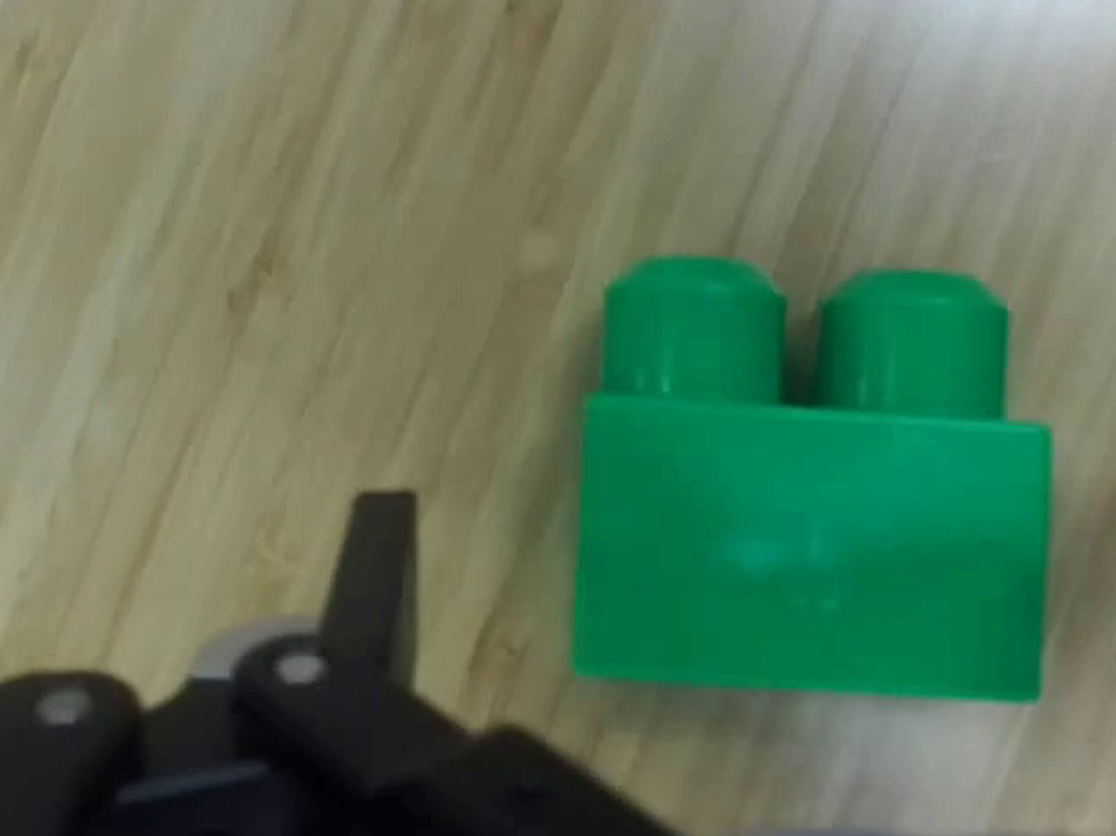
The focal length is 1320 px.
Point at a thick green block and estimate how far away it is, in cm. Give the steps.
Pixel: (814, 541)
Edges: (584, 467), (1050, 490)
Size in the image = sqrt((1050 - 584)^2 + (490 - 467)^2) = 467 px
Real size ≈ 6.0 cm
Distance from the camera = focal length * real size / size in the image = 1320 * 6.0 / 467 = 17.0 cm
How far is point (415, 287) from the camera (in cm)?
20.9
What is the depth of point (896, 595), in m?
0.171
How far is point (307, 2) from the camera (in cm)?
20.9
